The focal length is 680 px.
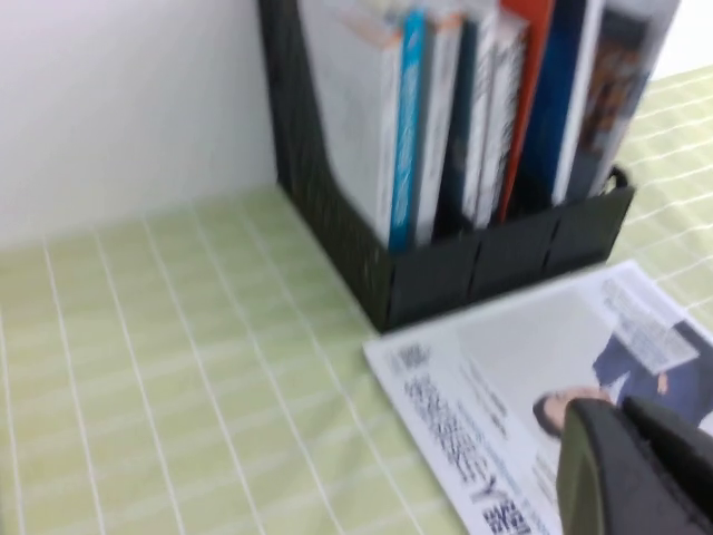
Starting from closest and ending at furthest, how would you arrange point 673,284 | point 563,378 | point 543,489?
point 543,489 < point 563,378 < point 673,284

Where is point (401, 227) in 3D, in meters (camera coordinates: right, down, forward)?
(0.035, -0.038, 0.550)

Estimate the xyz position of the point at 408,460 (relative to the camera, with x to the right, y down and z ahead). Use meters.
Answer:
(0.036, 0.135, 0.492)

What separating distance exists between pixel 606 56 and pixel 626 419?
1.502 feet

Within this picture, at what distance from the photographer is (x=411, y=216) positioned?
54.9 centimetres

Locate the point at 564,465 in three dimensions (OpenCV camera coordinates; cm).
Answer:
(3.5, 3.2, 11.6)

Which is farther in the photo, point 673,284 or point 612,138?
point 673,284

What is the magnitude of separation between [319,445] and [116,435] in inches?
5.85

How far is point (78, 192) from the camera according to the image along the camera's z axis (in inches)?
25.32

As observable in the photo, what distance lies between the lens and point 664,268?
646 millimetres

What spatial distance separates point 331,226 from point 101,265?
217 mm

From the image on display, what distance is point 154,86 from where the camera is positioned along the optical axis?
61.0 cm

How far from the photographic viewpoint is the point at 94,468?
0.480m

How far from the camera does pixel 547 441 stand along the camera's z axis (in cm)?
50.4

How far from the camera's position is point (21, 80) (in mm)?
556

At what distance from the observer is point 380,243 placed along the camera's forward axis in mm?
522

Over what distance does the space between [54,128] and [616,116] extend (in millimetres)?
470

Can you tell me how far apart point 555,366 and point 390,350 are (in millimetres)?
135

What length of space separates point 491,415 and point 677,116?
0.532m

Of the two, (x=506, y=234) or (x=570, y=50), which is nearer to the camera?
(x=570, y=50)

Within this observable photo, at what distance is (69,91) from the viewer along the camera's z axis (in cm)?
58.0

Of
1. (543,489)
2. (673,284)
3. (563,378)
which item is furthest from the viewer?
(673,284)
